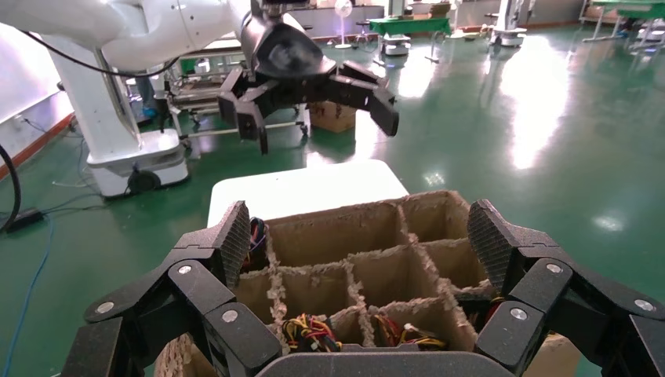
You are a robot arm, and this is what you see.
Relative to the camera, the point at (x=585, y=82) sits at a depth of 14.7 ft.
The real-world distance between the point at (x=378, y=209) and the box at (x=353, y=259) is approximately 0.3 ft.
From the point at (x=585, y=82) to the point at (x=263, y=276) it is 18.2 ft.
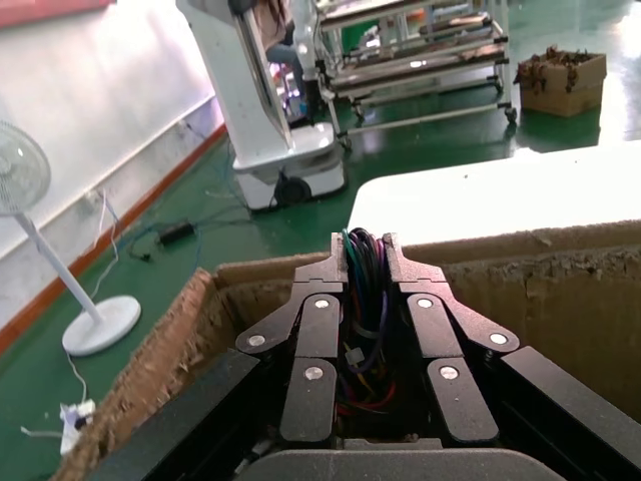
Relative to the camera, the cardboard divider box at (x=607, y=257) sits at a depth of 0.5 ft.
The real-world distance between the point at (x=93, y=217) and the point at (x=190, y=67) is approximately 6.3 ft.
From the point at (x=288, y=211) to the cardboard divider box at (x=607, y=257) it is 7.9 ft.
